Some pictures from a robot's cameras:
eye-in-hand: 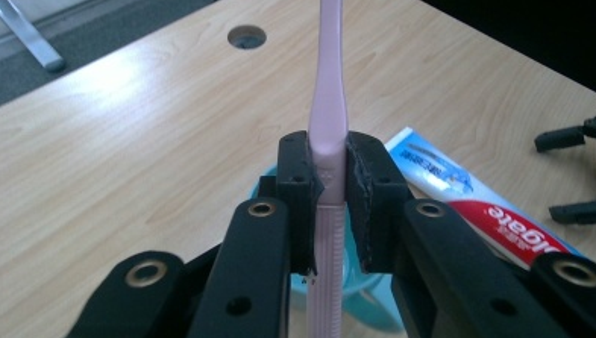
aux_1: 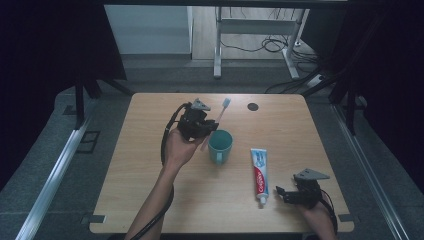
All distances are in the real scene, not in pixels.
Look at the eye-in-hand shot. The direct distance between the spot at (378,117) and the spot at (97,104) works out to 299 millimetres.
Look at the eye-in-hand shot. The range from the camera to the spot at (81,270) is 262 millimetres.
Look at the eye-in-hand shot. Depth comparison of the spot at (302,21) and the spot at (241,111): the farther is the spot at (302,21).
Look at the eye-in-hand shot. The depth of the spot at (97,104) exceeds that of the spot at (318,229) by 248 millimetres.
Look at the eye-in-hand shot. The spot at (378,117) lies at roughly 359 millimetres from the camera.
